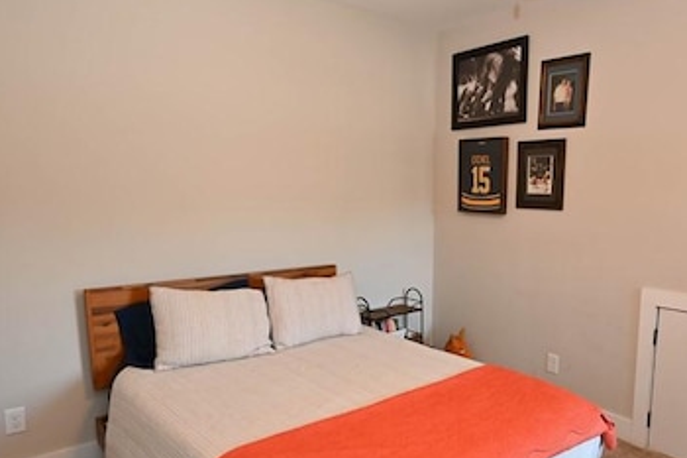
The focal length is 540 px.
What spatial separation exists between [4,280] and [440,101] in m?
2.81

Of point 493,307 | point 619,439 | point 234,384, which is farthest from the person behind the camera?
point 493,307

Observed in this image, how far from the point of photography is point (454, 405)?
1988 millimetres

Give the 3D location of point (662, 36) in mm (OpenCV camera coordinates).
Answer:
(1622, -975, 2586)

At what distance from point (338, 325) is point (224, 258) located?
0.75m

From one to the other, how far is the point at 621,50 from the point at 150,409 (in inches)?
112

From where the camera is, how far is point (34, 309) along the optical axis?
2716 mm

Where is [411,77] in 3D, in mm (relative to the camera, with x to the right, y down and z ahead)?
(505, -1054, 3866)

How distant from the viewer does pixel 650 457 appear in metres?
2.56

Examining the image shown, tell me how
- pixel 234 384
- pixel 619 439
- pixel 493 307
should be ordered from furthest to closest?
pixel 493 307 > pixel 619 439 > pixel 234 384

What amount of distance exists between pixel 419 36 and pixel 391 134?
0.73 meters

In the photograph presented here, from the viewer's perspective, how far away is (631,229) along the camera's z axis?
8.97ft

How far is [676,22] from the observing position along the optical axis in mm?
2525

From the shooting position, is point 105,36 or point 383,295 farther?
point 383,295

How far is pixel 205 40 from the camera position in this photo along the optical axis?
3103mm

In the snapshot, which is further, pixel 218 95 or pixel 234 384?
pixel 218 95

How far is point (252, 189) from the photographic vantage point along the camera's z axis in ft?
10.8

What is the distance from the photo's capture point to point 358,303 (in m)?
3.54

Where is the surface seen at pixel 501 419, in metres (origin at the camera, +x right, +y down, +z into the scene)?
(0.58, 0.70, 1.85)

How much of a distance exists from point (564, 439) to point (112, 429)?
6.31 ft

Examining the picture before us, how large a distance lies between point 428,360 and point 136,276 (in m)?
1.56

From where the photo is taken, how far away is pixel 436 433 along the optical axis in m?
1.77
